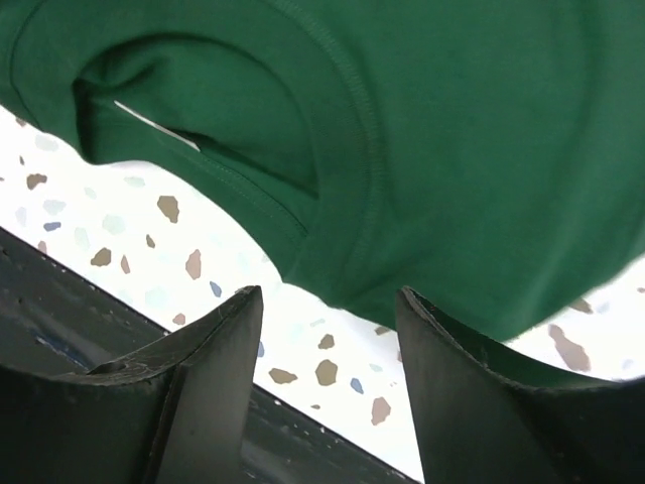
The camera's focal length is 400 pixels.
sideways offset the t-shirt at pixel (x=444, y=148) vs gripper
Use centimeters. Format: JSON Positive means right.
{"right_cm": 4.9}

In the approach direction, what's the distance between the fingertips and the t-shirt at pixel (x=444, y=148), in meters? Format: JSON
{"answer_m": 0.054}

